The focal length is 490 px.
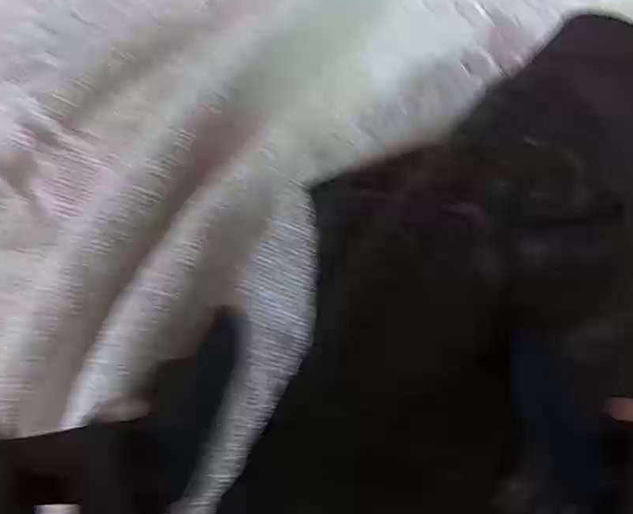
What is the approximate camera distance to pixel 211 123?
0.177 metres

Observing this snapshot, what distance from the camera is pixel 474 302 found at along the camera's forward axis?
0.131 metres

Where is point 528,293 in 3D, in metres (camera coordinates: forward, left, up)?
(0.133, -0.062, -0.012)

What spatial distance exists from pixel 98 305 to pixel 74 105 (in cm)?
8.3

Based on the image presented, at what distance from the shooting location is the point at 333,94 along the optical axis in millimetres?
186

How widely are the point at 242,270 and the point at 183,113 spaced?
0.068m

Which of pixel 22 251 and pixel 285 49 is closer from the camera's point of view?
pixel 22 251

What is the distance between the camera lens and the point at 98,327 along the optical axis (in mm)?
147

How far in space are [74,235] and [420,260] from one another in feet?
0.386

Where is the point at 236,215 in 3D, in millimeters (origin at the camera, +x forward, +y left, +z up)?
(164, 28, 14)

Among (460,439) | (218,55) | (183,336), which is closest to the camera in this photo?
(460,439)

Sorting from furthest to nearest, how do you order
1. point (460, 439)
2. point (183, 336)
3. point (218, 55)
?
point (218, 55)
point (183, 336)
point (460, 439)

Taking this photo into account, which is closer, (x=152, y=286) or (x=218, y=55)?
(x=152, y=286)

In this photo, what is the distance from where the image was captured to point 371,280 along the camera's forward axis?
0.135 meters

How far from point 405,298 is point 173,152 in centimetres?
10.0

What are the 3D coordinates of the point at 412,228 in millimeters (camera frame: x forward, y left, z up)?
(140, -28, 8)

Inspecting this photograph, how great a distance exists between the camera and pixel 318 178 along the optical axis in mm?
178

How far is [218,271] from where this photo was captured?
0.517 feet

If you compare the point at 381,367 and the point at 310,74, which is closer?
the point at 381,367

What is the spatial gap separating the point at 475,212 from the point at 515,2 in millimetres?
188

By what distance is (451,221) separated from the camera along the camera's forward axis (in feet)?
0.459

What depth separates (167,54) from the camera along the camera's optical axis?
186 mm

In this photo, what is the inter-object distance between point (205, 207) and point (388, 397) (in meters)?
0.088
